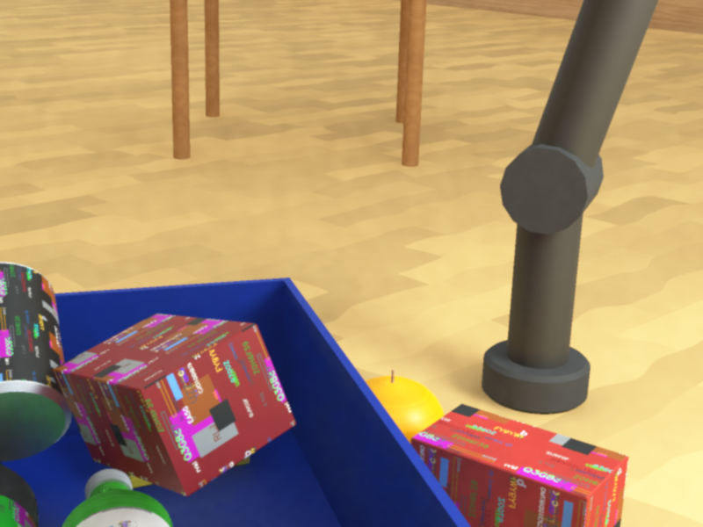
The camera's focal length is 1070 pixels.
checking depth order, the point at (199, 33) or the point at (161, 461) nearer the camera? Return JSON. -> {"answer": "point at (161, 461)"}
Distance between the box @ (176, 399) and the point at (90, 43) please
(in cm) No need to be exact. Return JSON. -> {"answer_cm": 280}
Order the point at (69, 364) and the point at (90, 43) by distance to the camera: which is closest? Return JSON. -> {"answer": "point at (69, 364)"}
Who is nearer to the camera, the point at (164, 424) or the point at (673, 356)? Return JSON. -> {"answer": "point at (164, 424)"}
What is the distance between the camera and the box @ (176, 399)? (in cm) No need to be exact. Return JSON. -> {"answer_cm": 56}
